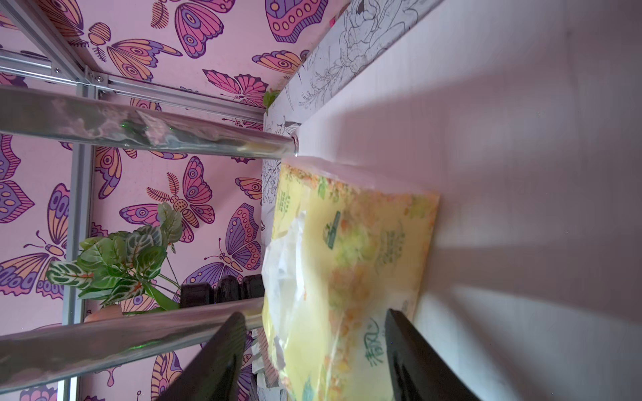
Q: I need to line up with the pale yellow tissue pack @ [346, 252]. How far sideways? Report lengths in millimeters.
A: Right 12 millimeters
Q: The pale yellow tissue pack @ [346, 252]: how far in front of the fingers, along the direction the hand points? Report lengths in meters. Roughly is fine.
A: 0.01 meters
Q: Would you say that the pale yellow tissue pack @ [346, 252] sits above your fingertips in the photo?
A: Yes
